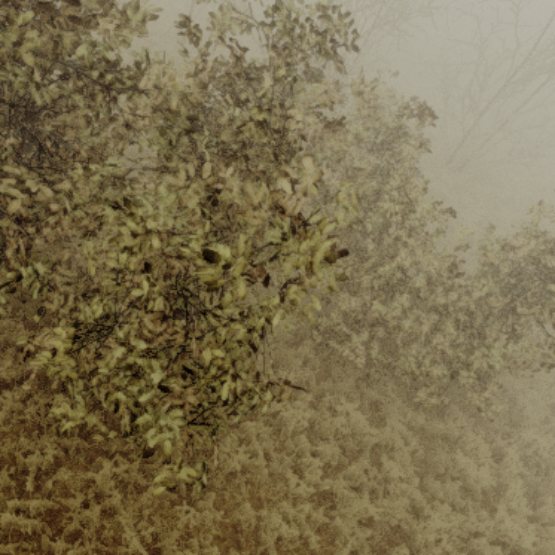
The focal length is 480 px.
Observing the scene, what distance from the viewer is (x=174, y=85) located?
4.46 m

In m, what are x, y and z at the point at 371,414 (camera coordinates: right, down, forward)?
(1.77, 2.63, 10.01)

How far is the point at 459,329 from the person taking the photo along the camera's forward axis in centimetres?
860

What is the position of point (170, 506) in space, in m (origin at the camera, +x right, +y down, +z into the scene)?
(-1.67, 3.42, 7.43)

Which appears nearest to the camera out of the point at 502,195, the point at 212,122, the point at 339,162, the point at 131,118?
the point at 131,118

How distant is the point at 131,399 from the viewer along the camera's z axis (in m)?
5.07

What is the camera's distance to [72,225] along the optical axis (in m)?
6.06

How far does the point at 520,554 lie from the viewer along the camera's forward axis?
9.34 m

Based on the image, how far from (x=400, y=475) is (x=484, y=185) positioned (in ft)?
42.4

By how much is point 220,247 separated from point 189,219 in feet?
7.70

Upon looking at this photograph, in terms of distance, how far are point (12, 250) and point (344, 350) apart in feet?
19.7

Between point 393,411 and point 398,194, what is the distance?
4.27m

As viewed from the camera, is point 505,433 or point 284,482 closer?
point 284,482

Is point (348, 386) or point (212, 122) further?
point (348, 386)

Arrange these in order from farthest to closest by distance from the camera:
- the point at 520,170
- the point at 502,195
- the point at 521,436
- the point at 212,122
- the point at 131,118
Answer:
the point at 520,170 → the point at 502,195 → the point at 521,436 → the point at 212,122 → the point at 131,118

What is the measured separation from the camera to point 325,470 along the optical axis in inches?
348

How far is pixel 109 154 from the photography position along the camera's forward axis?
242 inches

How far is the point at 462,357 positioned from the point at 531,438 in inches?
125

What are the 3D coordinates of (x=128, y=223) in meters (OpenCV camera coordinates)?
(-1.16, -0.42, 3.54)

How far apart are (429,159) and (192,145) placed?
14016 millimetres

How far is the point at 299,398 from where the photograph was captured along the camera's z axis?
9.40 metres

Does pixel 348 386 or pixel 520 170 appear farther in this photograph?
pixel 520 170
